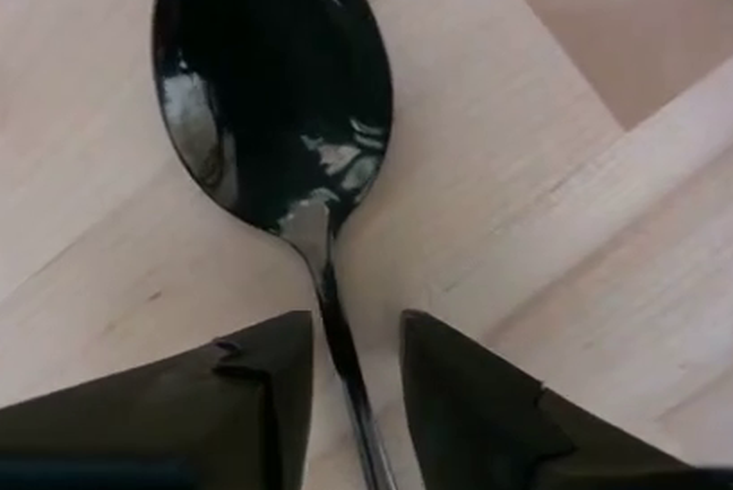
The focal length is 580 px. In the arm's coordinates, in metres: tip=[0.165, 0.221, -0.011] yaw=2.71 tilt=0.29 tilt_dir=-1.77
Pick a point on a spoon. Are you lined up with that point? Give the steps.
Spoon: pixel (269, 54)
Where the gripper would land: (338, 338)
Error right in the image ≈ -0.010 m
Error up in the image ≈ 0.048 m
Image right, in the arm's axes = (cos(yaw), sin(yaw)) = (cos(2.71), sin(2.71)) = (-0.908, 0.418)
Image up, in the arm's axes = (-sin(yaw), cos(yaw)) = (-0.418, -0.908)
Move = error right × image right + error up × image up = -0.010 × (-0.908, 0.418) + 0.048 × (-0.418, -0.908) = (-0.011, -0.048) m
Target = tip + move = (0.165, 0.221) + (-0.011, -0.048) = (0.154, 0.173) m
Length of the move = √((-0.011)² + (-0.048)²) = 0.049 m
Lined up (within 0.02 m)? 0.049 ≥ 0.02, so no
